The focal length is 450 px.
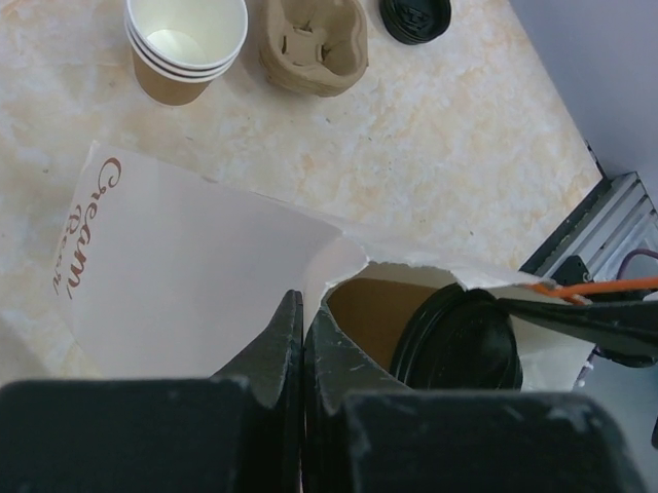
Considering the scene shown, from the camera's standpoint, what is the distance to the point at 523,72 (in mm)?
658

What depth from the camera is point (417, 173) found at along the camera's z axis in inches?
21.71

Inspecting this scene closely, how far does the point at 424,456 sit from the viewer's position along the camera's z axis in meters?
0.030

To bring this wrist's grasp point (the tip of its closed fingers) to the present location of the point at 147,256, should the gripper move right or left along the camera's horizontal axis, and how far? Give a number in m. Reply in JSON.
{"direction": "left", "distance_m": 0.078}

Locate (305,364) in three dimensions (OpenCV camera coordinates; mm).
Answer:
(-5, 25, 93)

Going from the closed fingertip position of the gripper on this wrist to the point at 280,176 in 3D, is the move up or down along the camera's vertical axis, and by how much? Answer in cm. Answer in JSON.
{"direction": "up", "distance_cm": 9.4}

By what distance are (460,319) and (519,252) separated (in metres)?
0.447

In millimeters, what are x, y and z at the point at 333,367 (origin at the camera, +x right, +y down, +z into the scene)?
(1, 23, 85)

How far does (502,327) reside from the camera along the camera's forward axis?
0.230 meters

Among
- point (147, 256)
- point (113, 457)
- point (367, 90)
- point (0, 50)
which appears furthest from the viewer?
point (367, 90)

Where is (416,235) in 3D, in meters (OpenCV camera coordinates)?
(0.105, -0.013, 0.541)

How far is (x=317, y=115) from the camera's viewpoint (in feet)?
1.621

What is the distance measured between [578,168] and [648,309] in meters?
0.591

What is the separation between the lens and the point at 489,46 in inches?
24.84

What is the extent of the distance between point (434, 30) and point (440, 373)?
487mm

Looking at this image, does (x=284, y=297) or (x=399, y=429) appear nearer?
(x=399, y=429)

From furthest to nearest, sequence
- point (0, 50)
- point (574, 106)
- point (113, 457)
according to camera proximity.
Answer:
1. point (574, 106)
2. point (0, 50)
3. point (113, 457)

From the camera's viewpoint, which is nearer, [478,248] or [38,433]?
[38,433]

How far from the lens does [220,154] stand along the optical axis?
44.0cm

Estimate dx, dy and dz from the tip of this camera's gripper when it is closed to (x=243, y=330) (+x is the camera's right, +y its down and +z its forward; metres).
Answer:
(-0.024, 0.012, 0.016)

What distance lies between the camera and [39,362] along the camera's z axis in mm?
352

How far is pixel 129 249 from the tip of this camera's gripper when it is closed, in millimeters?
115

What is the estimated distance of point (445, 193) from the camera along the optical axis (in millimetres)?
568

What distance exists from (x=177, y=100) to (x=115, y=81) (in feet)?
0.199

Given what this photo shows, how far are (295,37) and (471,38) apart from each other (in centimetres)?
28.9

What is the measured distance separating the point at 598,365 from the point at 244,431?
2.436 feet

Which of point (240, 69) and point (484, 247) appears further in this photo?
point (484, 247)
